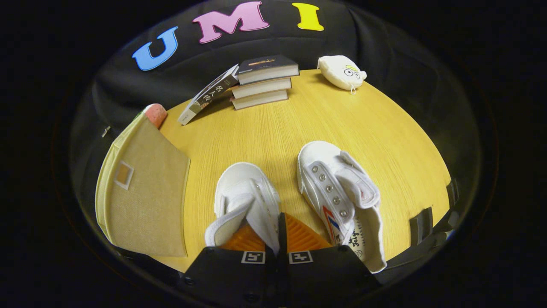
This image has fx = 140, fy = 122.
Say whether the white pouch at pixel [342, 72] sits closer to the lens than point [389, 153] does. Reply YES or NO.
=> NO
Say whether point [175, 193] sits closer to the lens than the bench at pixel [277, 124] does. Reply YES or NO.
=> YES
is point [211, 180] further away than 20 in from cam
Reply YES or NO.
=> NO
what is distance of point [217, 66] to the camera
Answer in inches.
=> approximately 20.1 in
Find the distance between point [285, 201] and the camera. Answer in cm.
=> approximately 21.4 cm
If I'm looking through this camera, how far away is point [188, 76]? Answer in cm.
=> approximately 49.4 cm
